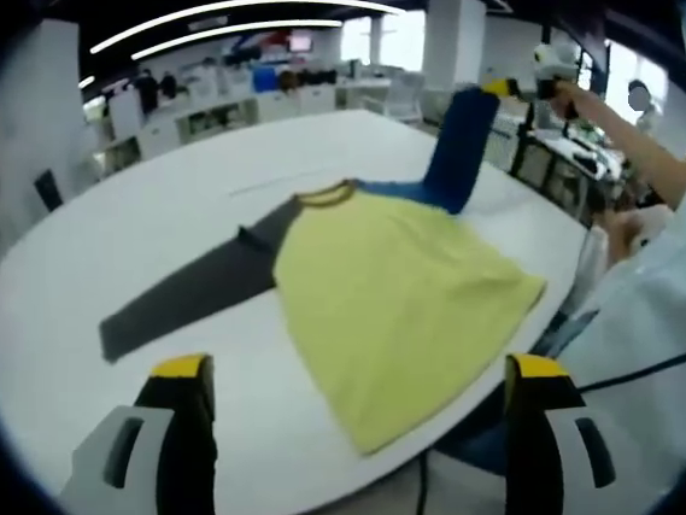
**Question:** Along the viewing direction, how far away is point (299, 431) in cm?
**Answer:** It's 20.7 centimeters away.

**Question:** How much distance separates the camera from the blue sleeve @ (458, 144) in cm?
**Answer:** Looks like 39.9 centimeters.

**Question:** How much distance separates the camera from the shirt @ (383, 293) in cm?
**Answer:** Maybe 33.1 centimeters.

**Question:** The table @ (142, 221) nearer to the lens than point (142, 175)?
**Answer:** Yes.

